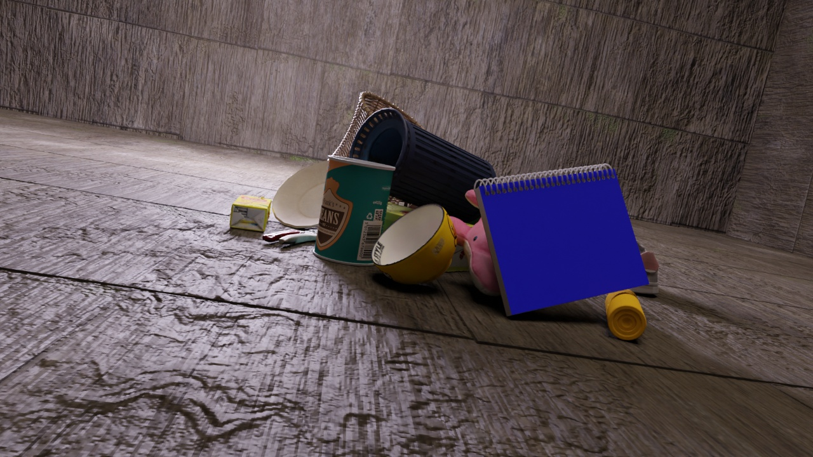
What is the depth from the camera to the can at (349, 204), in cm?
85.8
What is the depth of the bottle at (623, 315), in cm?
75.2
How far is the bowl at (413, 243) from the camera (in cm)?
77.4
